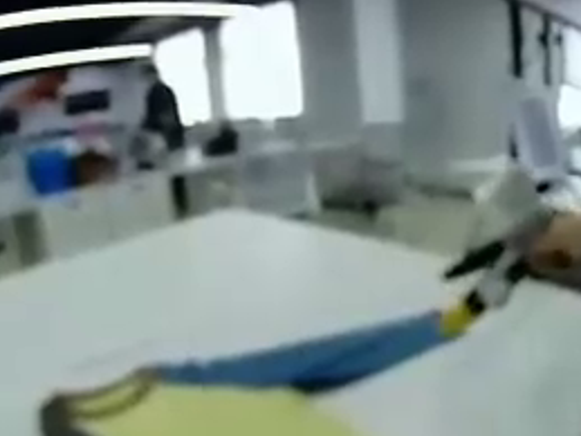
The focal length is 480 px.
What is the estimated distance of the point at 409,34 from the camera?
5.328 m

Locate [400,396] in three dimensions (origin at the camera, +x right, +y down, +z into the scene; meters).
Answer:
(0.131, 0.202, 0.517)

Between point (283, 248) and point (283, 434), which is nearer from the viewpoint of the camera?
point (283, 434)

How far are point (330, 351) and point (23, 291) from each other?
72.0 cm

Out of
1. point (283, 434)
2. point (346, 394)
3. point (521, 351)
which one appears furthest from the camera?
point (521, 351)

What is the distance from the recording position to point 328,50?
15.429 ft

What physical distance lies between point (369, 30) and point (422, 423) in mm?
4675

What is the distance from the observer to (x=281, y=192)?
2818 millimetres

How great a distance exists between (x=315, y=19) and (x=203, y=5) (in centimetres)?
168.9

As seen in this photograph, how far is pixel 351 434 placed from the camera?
17.75 inches

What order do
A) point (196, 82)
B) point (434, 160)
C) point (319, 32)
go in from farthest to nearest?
point (196, 82) > point (434, 160) > point (319, 32)

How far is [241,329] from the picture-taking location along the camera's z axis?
711mm

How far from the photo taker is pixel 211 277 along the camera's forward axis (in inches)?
36.82

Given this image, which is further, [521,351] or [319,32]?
[319,32]

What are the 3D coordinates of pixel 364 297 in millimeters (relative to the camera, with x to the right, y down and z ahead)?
(127, 133, 800)

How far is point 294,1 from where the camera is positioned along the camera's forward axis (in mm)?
4984

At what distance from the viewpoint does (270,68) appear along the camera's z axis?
5.657m

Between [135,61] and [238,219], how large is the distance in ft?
18.959

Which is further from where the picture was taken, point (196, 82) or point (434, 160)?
point (196, 82)

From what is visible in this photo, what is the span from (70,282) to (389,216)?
355.1 cm

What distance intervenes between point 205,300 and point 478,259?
47.6 centimetres

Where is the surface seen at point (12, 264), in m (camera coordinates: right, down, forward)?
(-2.057, 0.256, 3.115)

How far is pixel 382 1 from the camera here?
4.644 m
